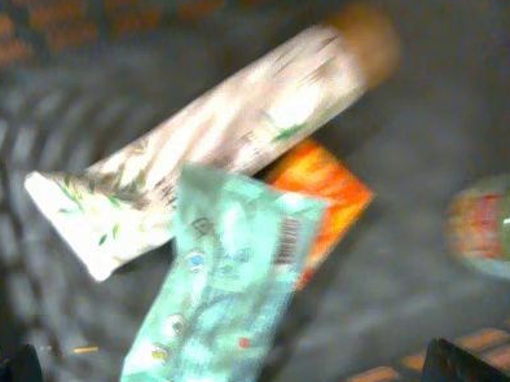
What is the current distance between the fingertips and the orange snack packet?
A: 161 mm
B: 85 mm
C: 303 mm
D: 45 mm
A
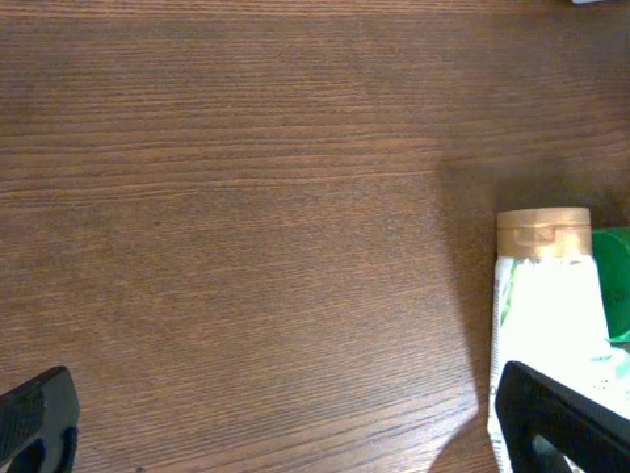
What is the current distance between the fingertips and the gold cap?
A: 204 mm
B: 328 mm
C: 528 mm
A
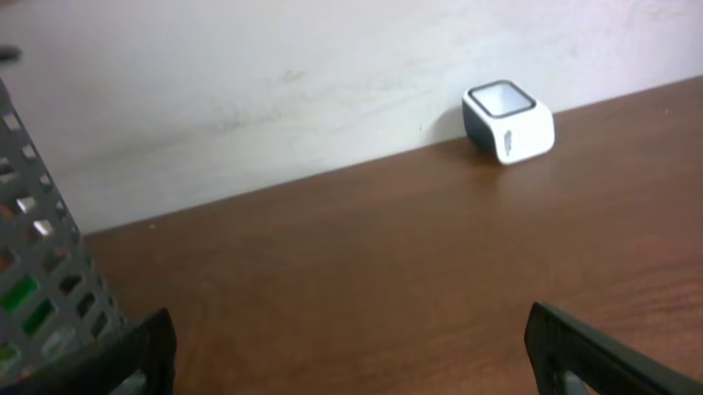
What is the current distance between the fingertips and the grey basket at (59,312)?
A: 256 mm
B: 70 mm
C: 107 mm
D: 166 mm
A
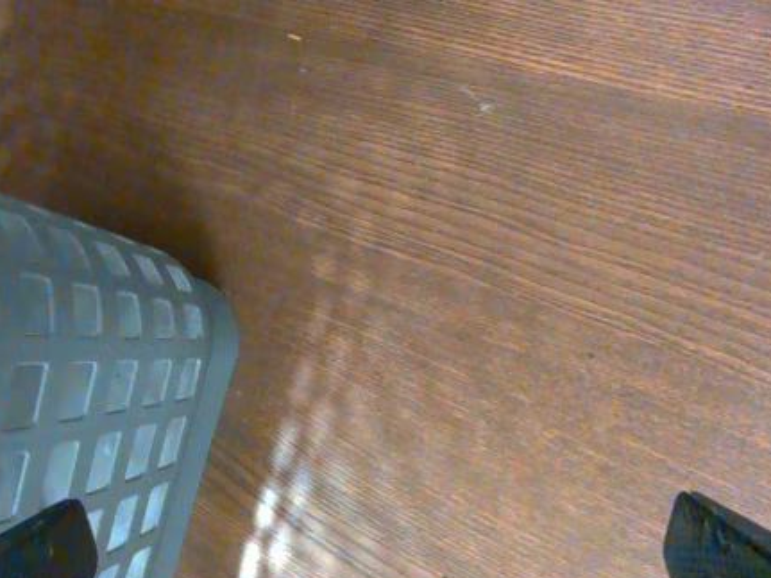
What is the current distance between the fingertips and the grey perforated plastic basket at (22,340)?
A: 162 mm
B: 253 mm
A
